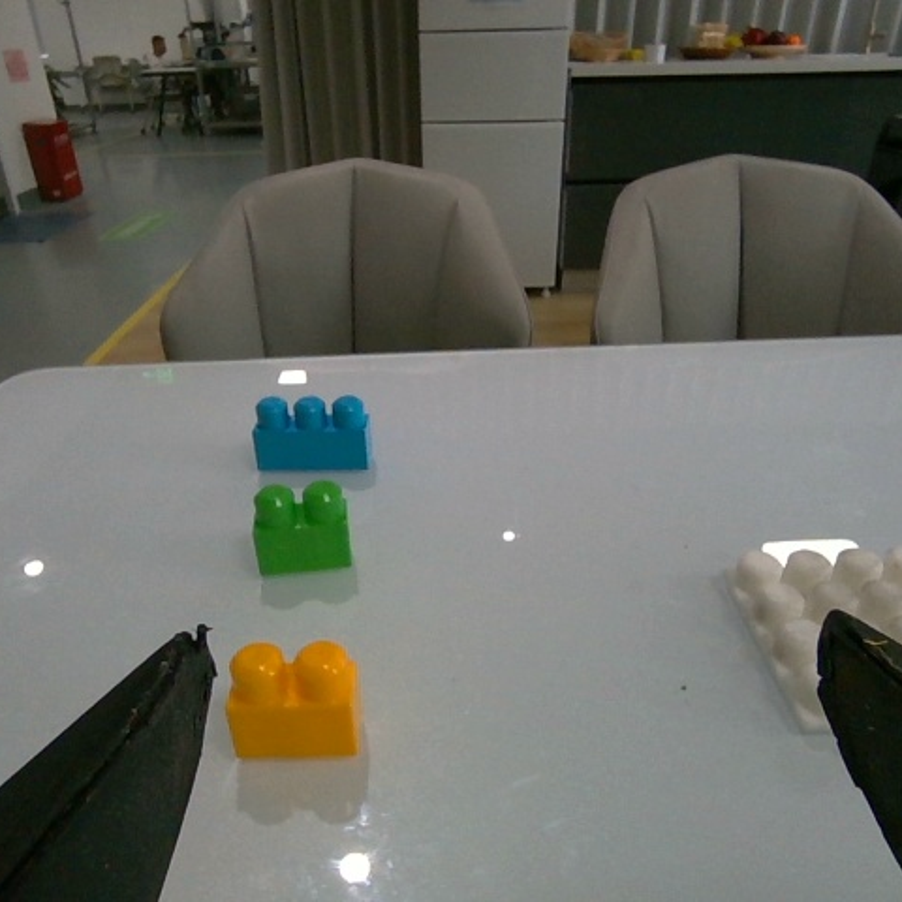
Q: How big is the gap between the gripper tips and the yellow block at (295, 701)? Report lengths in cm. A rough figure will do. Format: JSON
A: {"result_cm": 29}
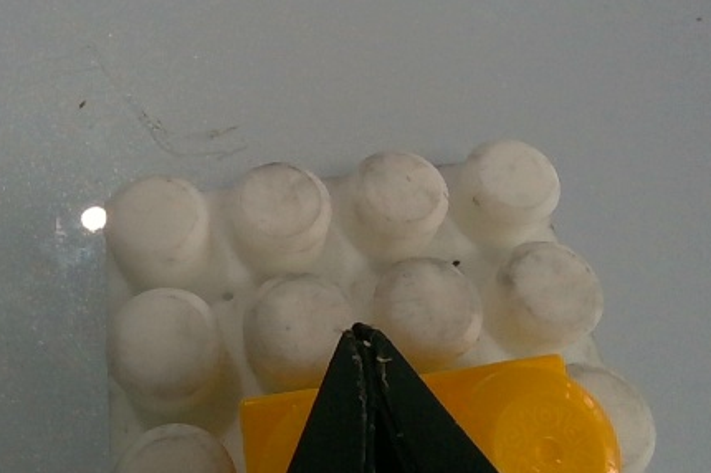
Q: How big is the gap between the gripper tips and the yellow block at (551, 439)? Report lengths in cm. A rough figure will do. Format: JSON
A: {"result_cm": 3}
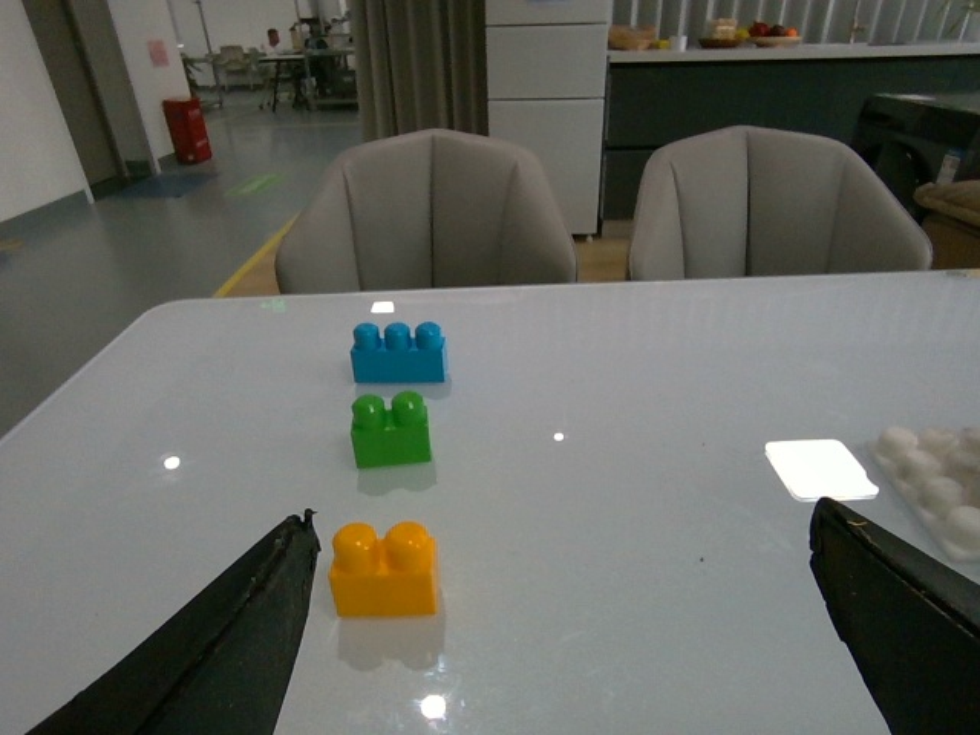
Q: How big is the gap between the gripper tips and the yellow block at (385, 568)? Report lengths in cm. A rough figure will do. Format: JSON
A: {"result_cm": 29}
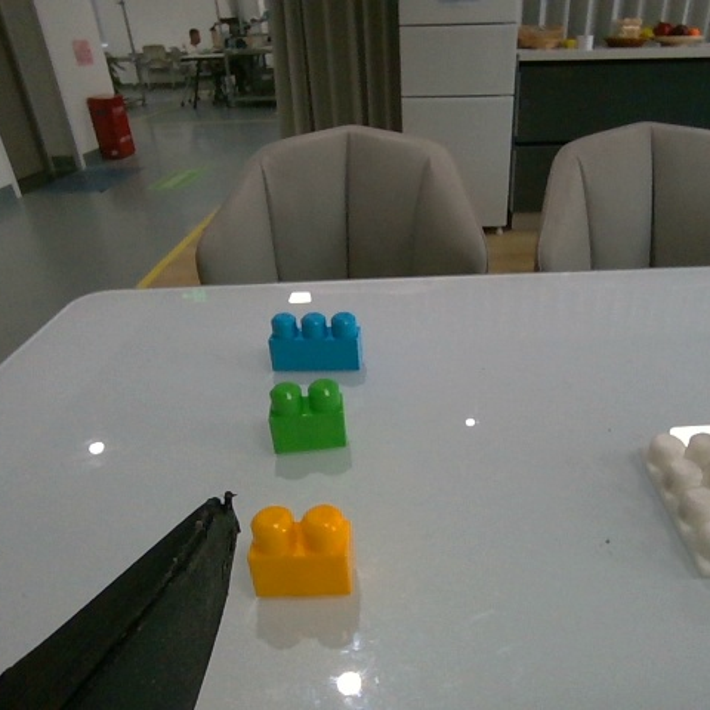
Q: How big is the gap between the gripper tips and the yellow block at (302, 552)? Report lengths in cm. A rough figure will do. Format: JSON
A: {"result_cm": 29}
